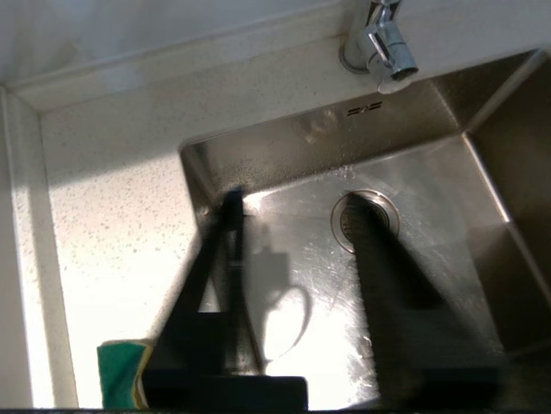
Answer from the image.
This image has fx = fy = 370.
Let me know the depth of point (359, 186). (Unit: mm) 663 mm
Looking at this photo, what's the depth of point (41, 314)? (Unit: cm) 36.0 cm
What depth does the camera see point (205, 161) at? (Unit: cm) 49.8 cm
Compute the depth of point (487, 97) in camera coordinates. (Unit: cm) 59.2 cm
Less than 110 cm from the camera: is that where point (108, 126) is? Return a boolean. true
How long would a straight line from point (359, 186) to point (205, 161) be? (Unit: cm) 29.4 cm
